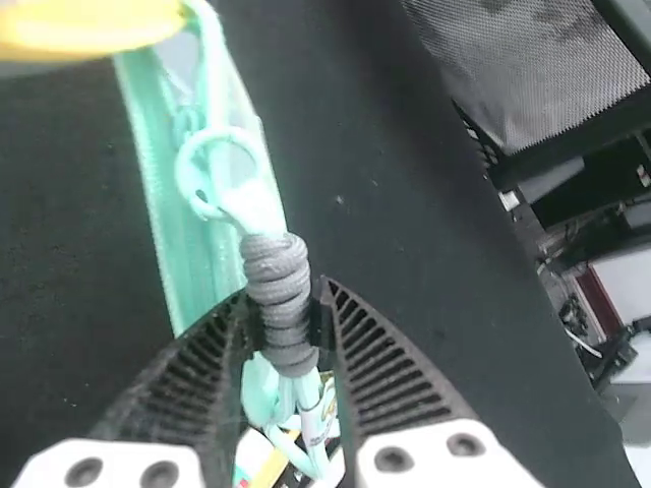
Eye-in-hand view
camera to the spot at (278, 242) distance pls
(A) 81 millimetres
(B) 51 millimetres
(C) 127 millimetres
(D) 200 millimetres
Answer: (C)
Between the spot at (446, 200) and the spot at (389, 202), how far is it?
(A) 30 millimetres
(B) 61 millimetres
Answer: (B)
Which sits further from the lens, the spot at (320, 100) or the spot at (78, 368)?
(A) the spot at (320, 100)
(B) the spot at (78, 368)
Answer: (A)
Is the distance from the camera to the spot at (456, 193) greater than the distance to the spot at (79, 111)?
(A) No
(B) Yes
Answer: (B)
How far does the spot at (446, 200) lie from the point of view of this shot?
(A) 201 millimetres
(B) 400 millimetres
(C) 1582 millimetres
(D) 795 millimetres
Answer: (B)
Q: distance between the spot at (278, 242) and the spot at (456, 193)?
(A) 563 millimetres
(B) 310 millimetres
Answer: (B)
